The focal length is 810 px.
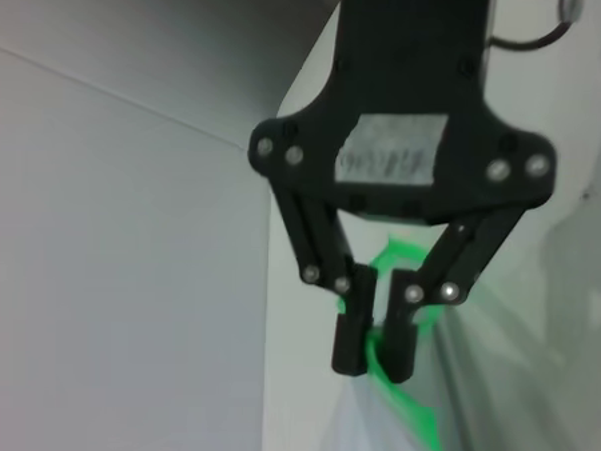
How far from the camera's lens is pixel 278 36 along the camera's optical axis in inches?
40.05

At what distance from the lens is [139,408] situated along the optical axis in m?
0.56

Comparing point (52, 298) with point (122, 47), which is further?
point (122, 47)

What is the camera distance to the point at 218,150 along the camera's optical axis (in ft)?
2.64

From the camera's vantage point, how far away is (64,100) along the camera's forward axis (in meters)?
0.74

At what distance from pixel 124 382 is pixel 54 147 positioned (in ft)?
0.78

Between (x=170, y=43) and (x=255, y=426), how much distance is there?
464mm

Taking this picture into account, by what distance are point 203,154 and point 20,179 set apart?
0.637ft

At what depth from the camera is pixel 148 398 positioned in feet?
1.87

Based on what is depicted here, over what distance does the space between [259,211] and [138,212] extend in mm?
130

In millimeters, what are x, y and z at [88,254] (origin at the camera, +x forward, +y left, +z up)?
(632, 166, -23)

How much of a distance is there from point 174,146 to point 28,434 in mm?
344

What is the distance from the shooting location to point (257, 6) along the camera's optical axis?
1.04 meters

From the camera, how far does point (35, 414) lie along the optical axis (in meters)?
0.52

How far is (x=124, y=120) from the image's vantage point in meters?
0.76

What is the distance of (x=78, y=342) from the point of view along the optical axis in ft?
1.87

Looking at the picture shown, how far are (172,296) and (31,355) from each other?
0.13 meters

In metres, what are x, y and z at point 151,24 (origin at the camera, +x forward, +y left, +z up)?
(0.890, 0.164, 0.222)

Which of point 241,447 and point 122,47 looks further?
point 122,47

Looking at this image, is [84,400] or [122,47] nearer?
[84,400]

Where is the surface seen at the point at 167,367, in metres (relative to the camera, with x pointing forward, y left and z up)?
(0.596, 0.098, -0.105)
